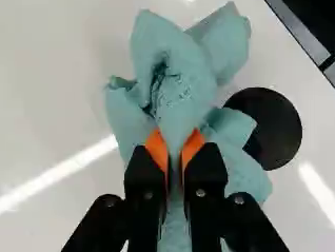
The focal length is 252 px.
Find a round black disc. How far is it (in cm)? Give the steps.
Pixel: (271, 127)
Endpoints: (250, 88), (286, 162)
Apparent size = sqrt((286 - 250)**2 + (162 - 88)**2) = 82 px
True size ~ 8.8 cm
Distance from the camera = focal length * true size / apparent size = 252 * 8.8 / 82 = 27.0 cm
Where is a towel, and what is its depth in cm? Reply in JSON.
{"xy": [183, 89], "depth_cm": 15.3}
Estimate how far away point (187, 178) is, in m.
0.120
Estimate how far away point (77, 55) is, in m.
0.304
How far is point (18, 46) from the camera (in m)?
0.310
